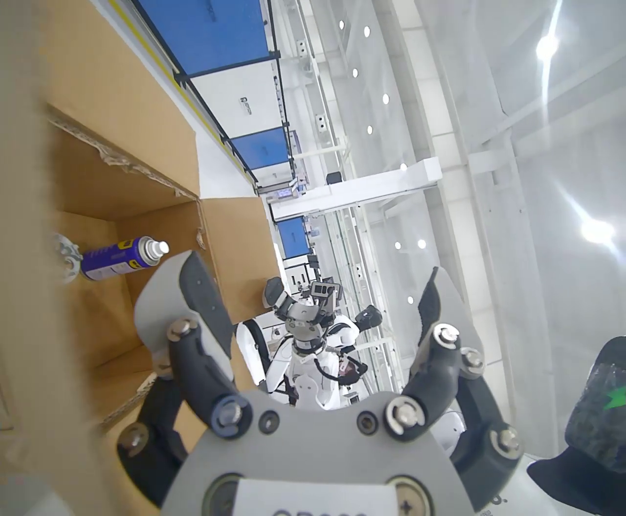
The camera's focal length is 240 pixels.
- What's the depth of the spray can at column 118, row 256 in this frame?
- Looks like 30.2cm.
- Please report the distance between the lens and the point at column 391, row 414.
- Roughly 5.8cm.
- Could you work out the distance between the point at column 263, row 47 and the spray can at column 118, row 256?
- About 284.2cm apart.
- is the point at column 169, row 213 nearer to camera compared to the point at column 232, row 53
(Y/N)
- Y
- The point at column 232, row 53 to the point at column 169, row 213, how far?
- Approximately 276.6cm.
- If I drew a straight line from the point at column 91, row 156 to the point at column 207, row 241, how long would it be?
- 19.4cm
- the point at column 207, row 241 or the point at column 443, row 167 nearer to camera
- That would be the point at column 207, row 241.
